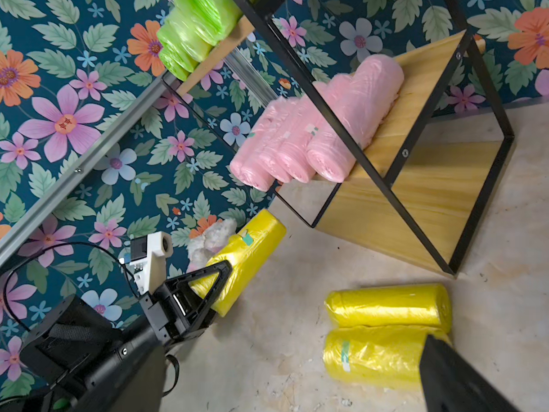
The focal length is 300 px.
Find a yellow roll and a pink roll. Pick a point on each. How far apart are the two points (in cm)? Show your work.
Yellow roll: pixel (412, 304), depth ≈ 32.6 cm
Pink roll: pixel (367, 99), depth ≈ 31.0 cm
Difference in the image plane ≈ 20.8 cm
Depth difference = 32.6 - 31.0 = 1.6 cm
Distance = √(difference in the image plane² + depth difference²) = √(20.8² + 1.6²) = 20.9 cm
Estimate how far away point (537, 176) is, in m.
0.367
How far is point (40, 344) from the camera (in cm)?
31.4
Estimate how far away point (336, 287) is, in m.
0.475
